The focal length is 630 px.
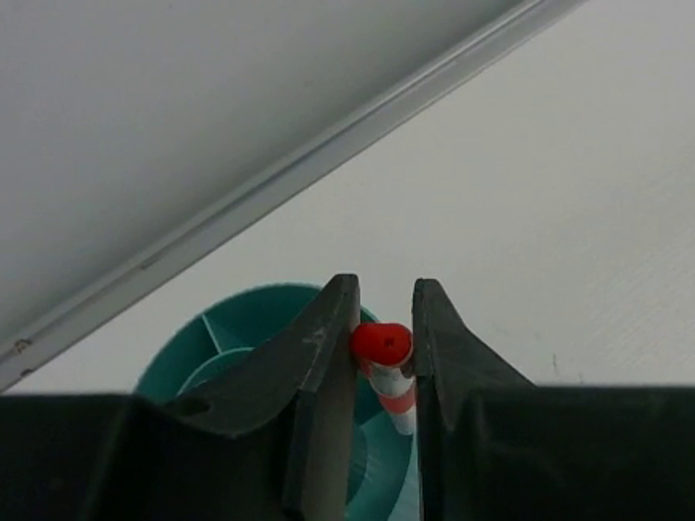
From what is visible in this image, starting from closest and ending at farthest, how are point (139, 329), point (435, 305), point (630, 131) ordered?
point (435, 305), point (630, 131), point (139, 329)

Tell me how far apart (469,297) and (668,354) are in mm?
119

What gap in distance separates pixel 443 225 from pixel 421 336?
31.9cm

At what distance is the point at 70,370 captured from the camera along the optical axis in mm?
466

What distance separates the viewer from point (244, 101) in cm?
48.4

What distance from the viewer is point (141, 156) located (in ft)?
1.567

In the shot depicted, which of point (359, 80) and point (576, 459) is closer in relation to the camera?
point (576, 459)

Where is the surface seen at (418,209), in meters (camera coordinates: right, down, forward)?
(0.050, -0.036, 0.430)

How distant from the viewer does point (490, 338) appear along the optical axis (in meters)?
0.369

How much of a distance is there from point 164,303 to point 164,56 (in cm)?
17.4

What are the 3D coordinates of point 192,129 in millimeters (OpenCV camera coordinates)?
(-117, -99, 480)

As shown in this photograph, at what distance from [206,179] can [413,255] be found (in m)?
0.199

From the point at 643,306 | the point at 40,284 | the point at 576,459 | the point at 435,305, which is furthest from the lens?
the point at 40,284

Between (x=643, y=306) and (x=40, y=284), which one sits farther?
(x=40, y=284)

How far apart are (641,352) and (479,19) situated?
330mm

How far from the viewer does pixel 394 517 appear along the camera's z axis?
264 mm

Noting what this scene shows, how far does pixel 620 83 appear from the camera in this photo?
421 millimetres

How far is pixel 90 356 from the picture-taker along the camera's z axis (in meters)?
0.467

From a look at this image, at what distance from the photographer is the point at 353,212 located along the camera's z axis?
447 mm

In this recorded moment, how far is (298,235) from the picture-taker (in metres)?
0.454

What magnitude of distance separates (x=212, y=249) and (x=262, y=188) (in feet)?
0.209

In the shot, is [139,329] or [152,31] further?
[139,329]

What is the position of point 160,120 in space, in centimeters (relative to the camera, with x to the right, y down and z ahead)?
(-13.6, -10.3, 46.3)
